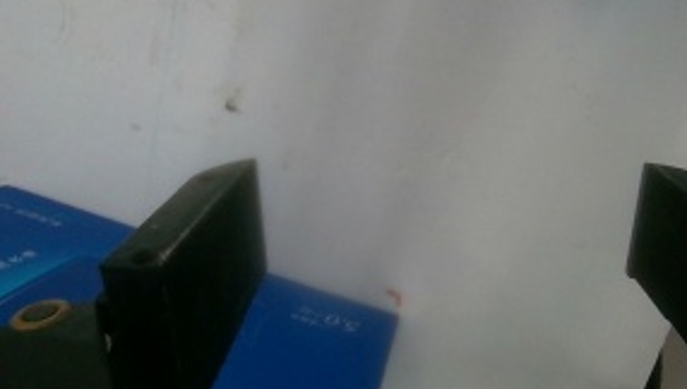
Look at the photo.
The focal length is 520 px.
<question>the camera and the spot at [243, 190] less than 0.047 m apart? Yes or no?</question>
<answer>No</answer>
<question>I'd like the distance from the camera to the spot at [673, 147]. (in m)</question>
<answer>0.239 m</answer>
<question>Work out how far the spot at [195, 8] is from the camera's viewpoint. (in m)</question>
<answer>0.276 m</answer>
